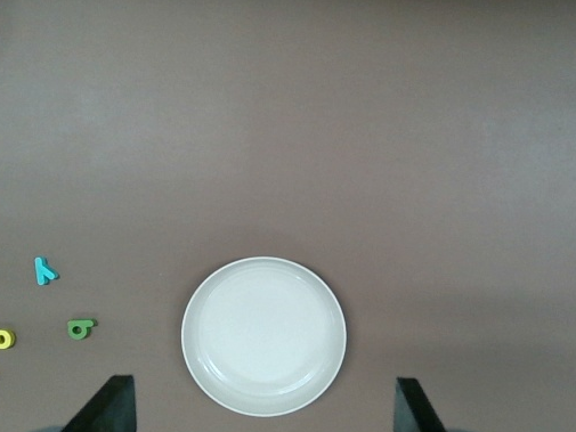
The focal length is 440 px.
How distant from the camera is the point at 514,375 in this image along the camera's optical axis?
544 mm

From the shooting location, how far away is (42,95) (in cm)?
54.5

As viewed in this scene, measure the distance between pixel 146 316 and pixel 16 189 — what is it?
225 millimetres

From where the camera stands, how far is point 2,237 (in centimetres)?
55.7

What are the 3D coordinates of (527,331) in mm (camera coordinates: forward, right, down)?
(541, 301, 145)

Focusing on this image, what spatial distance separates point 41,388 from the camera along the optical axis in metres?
0.57

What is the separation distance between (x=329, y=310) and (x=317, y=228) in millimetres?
102

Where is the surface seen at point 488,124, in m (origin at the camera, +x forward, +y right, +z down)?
(0.530, 0.243, -0.110)

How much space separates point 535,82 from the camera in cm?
52.5

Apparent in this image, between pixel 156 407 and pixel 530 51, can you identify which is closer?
pixel 530 51

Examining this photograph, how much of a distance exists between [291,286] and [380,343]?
0.13 meters

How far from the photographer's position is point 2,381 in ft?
1.86

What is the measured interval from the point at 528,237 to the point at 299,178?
29.3 cm

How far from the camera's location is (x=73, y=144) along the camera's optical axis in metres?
0.55

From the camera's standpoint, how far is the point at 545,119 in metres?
0.53

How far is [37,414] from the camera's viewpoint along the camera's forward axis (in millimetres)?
568

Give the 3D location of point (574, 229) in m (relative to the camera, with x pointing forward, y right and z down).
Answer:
(0.533, 0.354, 0.017)

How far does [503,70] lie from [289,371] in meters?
0.45

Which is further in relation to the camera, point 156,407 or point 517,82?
point 156,407

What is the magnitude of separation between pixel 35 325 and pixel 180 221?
231 millimetres
